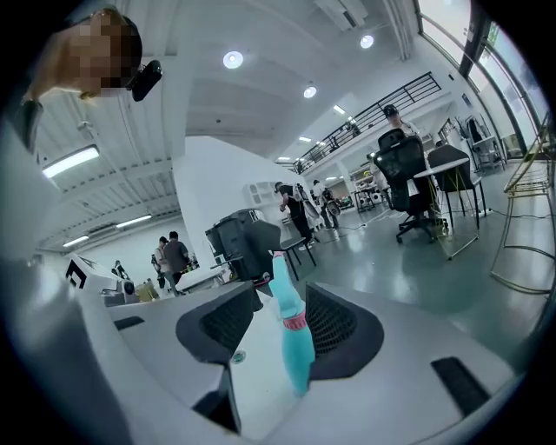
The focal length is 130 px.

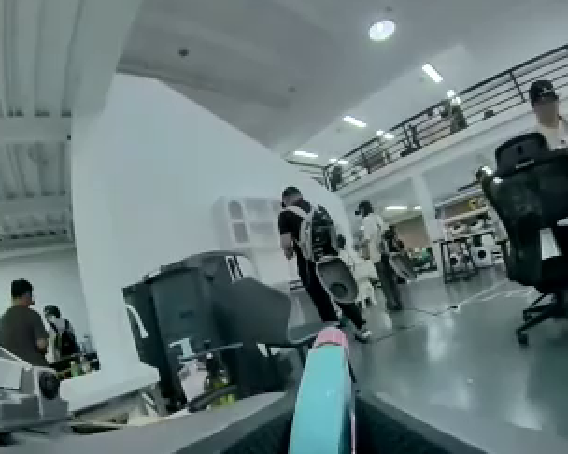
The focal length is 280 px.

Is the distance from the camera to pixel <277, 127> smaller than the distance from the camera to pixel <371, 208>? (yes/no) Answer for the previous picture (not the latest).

no

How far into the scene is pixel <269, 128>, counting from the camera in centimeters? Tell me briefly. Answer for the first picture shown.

Looks like 629 centimetres.

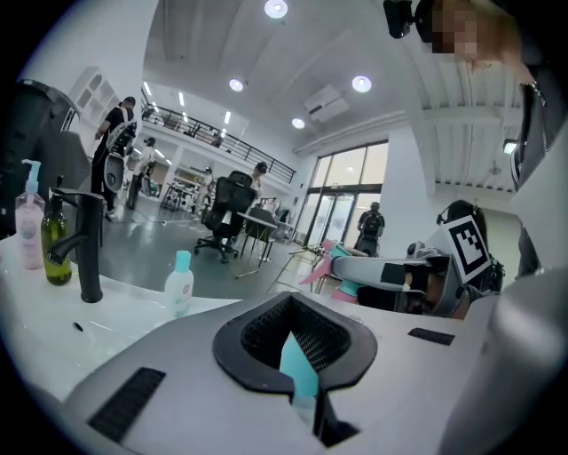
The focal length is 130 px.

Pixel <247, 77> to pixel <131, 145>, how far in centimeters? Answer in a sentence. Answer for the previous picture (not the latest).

The distance is about 480 centimetres.

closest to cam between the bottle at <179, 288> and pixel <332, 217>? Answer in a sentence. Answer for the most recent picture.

The bottle at <179, 288> is closest.

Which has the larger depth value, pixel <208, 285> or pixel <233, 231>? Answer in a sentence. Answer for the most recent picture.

Pixel <233, 231> is farther.

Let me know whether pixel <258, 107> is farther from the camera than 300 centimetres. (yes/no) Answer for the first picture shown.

yes

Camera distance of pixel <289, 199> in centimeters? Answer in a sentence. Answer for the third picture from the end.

Pixel <289, 199> sits about 255 centimetres away.

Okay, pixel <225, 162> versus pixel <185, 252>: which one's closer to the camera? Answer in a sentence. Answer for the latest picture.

Pretty sure it's pixel <185, 252>.

